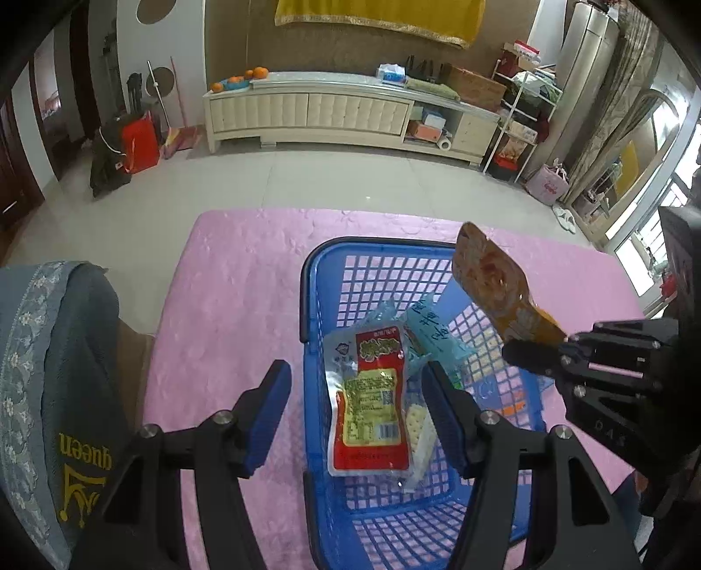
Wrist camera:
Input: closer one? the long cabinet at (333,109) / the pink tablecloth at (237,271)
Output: pink tablecloth
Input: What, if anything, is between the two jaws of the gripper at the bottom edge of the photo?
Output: Nothing is gripped, though the basket and its packets are in view beyond the jaws.
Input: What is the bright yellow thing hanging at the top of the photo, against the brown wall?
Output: It is a yellow cloth with a fringed or trimmed lower edge.
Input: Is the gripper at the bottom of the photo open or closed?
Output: It is open.
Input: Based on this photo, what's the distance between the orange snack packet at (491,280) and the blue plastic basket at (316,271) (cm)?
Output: 12.1
